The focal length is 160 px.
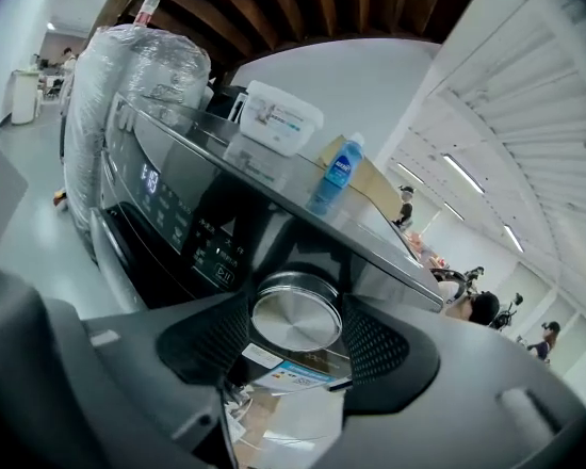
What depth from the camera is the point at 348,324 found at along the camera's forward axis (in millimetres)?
91

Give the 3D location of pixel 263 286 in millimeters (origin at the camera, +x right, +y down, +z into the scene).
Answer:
(-21, 37, 112)

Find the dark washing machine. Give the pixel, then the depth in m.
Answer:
(182, 212), 0.114 m

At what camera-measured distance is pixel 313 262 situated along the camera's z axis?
101mm

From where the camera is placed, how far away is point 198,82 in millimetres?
464

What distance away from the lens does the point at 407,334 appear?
1.94 inches

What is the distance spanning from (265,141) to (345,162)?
0.539ft

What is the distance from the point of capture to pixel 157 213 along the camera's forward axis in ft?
0.406

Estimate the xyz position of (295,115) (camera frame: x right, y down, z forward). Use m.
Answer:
(0.005, -0.212, 0.242)

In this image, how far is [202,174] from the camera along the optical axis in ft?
0.330

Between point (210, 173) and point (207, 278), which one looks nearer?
point (210, 173)

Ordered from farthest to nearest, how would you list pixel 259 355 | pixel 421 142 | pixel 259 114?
pixel 421 142, pixel 259 114, pixel 259 355

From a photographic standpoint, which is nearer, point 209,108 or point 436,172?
point 209,108

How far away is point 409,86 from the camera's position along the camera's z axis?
34.75 inches

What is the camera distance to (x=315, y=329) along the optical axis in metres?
0.098

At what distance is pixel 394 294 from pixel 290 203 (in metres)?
0.098

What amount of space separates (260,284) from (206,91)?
155.8 cm

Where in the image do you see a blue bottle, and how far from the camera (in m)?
[337,176], 0.306 m

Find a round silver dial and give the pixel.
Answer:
(296, 314)

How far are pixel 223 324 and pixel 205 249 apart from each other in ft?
0.224

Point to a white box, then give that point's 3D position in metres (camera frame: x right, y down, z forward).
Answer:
[280, 118], at (-0.023, -0.212, 0.250)
